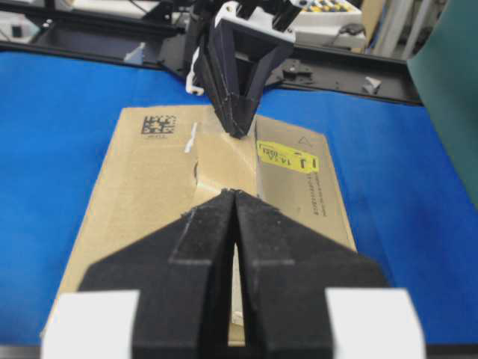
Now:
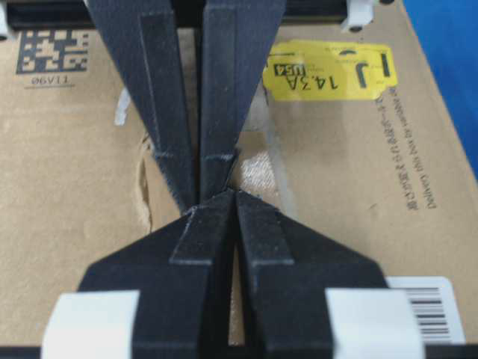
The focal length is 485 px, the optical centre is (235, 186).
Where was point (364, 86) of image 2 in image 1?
[303, 167]
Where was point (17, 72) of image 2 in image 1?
[141, 133]
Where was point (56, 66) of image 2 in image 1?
[159, 131]
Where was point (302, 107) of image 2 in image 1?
[272, 168]
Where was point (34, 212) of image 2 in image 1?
[145, 180]
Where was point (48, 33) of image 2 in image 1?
[156, 119]
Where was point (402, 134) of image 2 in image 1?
[316, 189]
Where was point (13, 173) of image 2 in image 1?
[136, 166]
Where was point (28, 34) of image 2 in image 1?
[147, 119]
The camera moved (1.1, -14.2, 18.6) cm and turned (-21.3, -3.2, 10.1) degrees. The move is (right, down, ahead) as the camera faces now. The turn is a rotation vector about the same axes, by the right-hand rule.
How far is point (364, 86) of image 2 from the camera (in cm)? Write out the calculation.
Same point in image 1: (303, 167)
Lens distortion: small
With the camera's turn undone = (303, 167) rotated by (21.3, 3.2, -10.1) degrees = (317, -42)
Shift in y = -42 - 86 = -128 px
Pixels from centre = -42 - 186 = -228 px
Depth = (focal length * move down - pixels from centre * move ahead) / shift = (485 * (-14.2) - (-228) * 18.6) / (-128) = (-6887 - (-4240.8)) / (-128) = -2646.2 / (-128) = 20.7 cm
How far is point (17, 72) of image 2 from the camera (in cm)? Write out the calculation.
Same point in image 1: (141, 133)
Lens distortion: small
With the camera's turn undone = (141, 133) rotated by (21.3, 3.2, -10.1) degrees = (134, -46)
Shift in y = -46 - 72 = -118 px
Pixels from centre = -46 - 186 = -232 px
Depth = (focal length * move down - pixels from centre * move ahead) / shift = (485 * (-14.2) - (-232) * 18.6) / (-118) = (-6887 - (-4315.2)) / (-118) = -2571.8 / (-118) = 21.8 cm
